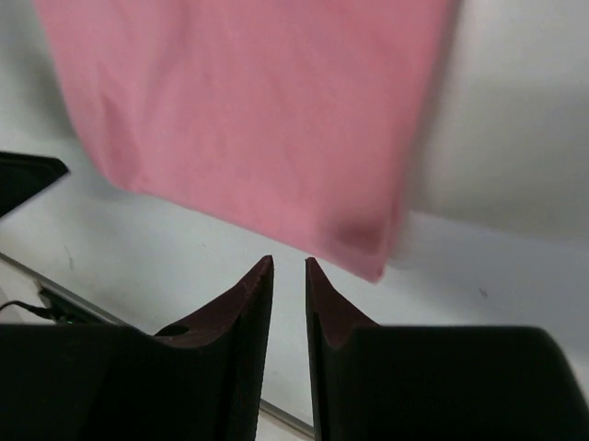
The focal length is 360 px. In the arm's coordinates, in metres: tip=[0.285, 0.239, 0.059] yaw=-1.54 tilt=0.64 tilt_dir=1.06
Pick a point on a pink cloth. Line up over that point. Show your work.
Pink cloth: pixel (264, 115)
Going straight down, the gripper lands at: (328, 226)
Error right in the image ≈ -0.037 m
Error up in the image ≈ 0.047 m
Image right, in the arm's axes = (cos(yaw), sin(yaw)) = (cos(-1.54), sin(-1.54)) = (0.031, -1.000)
Image up, in the arm's axes = (-sin(yaw), cos(yaw)) = (1.000, 0.031)
Move = error right · image right + error up · image up = -0.037 · (0.031, -1.000) + 0.047 · (1.000, 0.031) = (0.046, 0.038) m
Goal = tip + move = (0.285, 0.239) + (0.046, 0.038) = (0.331, 0.277) m
Length of the move = √(0.046² + 0.038²) = 0.060 m
Already lined up (within 0.02 m)? 0.060 ≥ 0.02, so no
